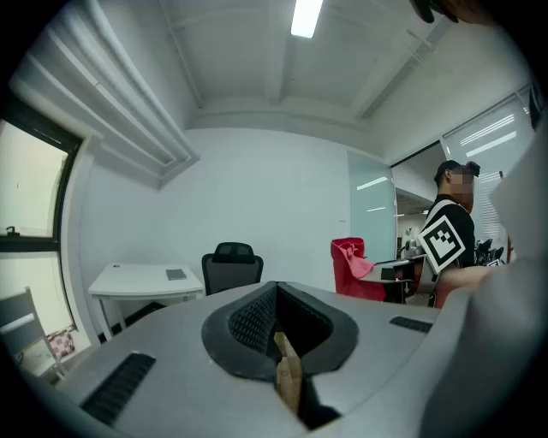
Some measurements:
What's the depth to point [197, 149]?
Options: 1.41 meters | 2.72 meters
1.41 meters
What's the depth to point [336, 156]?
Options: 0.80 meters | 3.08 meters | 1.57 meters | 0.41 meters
1.57 meters
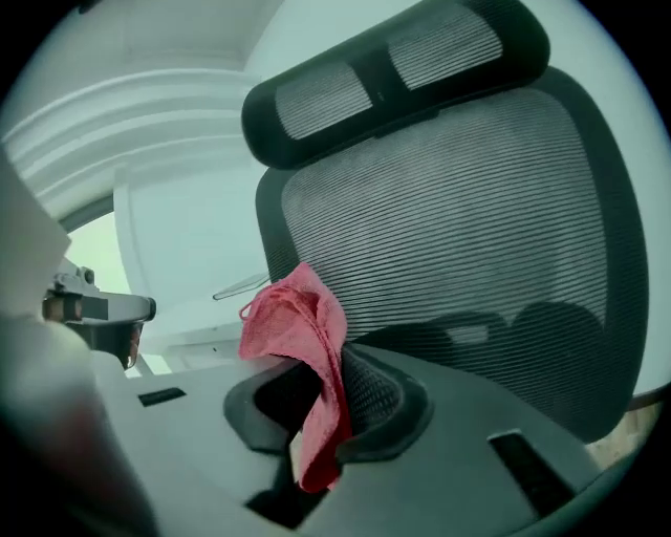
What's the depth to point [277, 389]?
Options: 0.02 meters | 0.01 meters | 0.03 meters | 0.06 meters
0.06 meters
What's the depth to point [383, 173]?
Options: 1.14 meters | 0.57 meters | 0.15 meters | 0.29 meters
0.15 meters
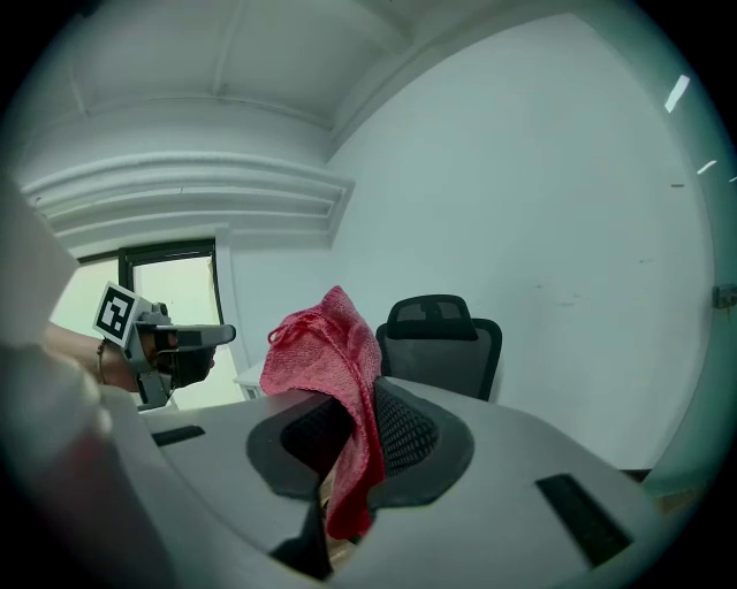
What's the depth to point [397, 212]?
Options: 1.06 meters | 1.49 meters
1.06 meters
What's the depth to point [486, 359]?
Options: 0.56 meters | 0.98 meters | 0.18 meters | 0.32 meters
0.56 meters
